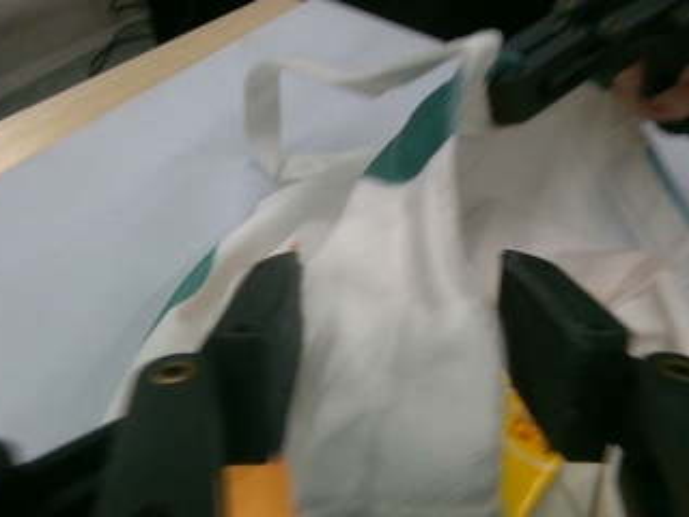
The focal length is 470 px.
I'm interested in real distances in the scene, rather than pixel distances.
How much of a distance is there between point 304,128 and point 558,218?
190mm

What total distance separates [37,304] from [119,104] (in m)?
0.189

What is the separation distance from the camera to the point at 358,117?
0.369 meters

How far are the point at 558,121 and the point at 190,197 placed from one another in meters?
0.224

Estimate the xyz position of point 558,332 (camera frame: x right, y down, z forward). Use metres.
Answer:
(0.033, 0.011, 0.071)

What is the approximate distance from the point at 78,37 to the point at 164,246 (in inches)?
68.70

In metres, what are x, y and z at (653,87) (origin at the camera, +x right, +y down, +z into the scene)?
(0.115, -0.064, 0.170)

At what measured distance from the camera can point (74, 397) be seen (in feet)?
0.695

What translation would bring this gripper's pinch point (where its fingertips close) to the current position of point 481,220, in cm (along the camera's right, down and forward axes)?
(7.0, -3.0, 16.5)

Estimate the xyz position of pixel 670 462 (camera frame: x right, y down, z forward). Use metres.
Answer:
(0.037, 0.023, 0.051)

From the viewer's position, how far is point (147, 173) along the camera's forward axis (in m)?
0.304

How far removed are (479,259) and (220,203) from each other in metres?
0.161

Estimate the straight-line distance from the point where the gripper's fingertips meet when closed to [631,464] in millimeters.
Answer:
61

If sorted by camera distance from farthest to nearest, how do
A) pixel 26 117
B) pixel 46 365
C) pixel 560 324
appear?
1. pixel 26 117
2. pixel 46 365
3. pixel 560 324

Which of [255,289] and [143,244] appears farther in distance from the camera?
[143,244]

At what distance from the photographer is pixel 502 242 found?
0.271 m

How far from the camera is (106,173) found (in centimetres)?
30.0

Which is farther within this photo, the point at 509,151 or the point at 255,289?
the point at 509,151

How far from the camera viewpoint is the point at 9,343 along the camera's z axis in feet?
0.735

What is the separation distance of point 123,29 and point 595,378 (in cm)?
203.8

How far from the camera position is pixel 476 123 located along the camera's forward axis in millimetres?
178

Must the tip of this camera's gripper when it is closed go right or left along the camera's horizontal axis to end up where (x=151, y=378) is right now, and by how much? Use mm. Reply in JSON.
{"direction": "left", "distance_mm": 40}

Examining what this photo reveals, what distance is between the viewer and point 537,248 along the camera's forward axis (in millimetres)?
267

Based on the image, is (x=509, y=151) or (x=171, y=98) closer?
(x=509, y=151)

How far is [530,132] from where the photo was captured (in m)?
0.262

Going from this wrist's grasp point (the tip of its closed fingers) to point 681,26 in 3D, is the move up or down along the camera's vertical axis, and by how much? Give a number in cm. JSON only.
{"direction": "up", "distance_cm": 8.6}

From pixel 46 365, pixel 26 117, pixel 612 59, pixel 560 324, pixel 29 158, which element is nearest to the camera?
pixel 560 324
